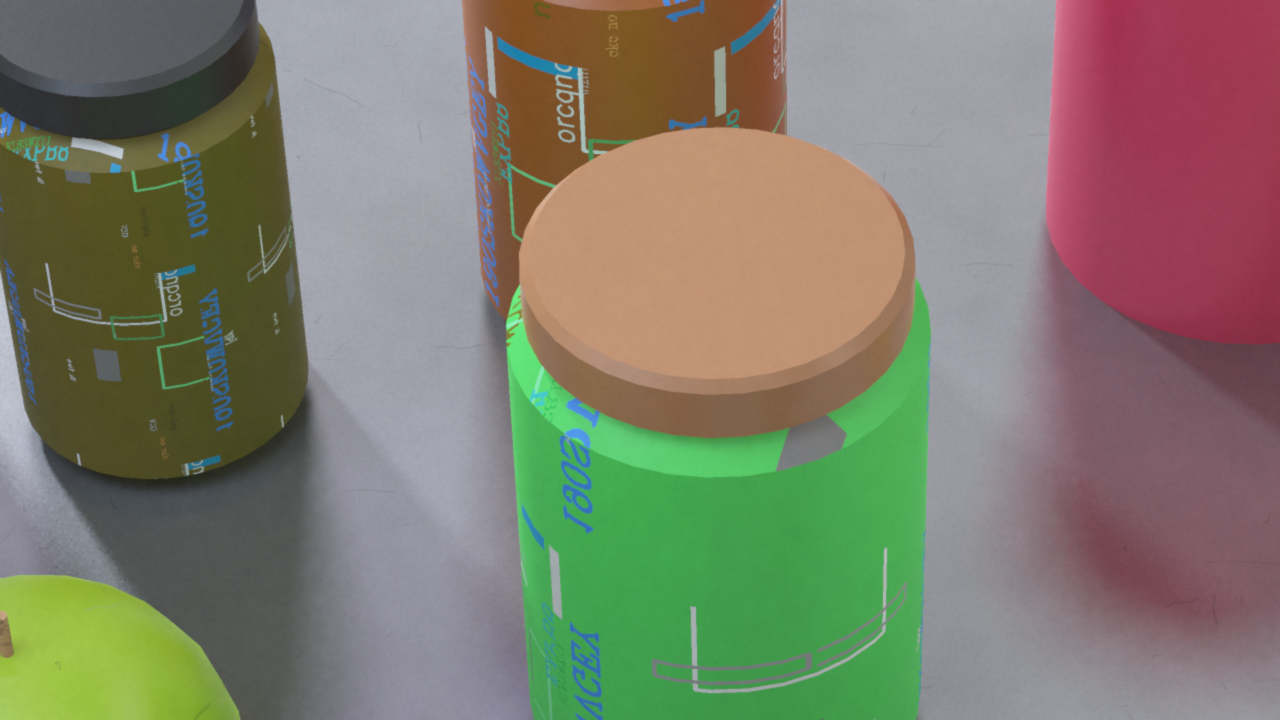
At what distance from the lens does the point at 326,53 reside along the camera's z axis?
1.041m

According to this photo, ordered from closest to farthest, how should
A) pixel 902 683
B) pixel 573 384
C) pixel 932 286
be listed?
pixel 573 384 < pixel 902 683 < pixel 932 286

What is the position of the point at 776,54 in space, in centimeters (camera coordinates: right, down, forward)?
(2.9, -6.6, 91.6)

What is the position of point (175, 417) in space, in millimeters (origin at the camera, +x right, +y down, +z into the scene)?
(-100, 12, 914)

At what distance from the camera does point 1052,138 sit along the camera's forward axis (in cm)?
96.9

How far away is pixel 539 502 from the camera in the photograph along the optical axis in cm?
81.2

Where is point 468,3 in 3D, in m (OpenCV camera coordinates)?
(-0.037, -0.076, 0.907)

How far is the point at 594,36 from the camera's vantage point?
0.884 meters

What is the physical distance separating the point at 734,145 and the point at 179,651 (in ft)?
0.472

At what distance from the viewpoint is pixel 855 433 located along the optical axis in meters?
0.785

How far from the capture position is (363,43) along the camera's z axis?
3.422ft

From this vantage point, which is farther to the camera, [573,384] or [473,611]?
[473,611]

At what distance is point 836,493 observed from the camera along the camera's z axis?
0.791 m

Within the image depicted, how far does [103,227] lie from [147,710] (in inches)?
4.99

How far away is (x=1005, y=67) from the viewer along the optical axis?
1030 millimetres

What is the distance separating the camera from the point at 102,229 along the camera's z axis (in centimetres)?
87.6

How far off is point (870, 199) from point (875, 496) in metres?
0.056

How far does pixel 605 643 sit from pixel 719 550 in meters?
0.040

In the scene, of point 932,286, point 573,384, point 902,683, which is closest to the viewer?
point 573,384

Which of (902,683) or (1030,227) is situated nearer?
(902,683)

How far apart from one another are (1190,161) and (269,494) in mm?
214

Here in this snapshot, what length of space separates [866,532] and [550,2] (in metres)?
0.145

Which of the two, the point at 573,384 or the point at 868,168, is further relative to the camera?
the point at 868,168
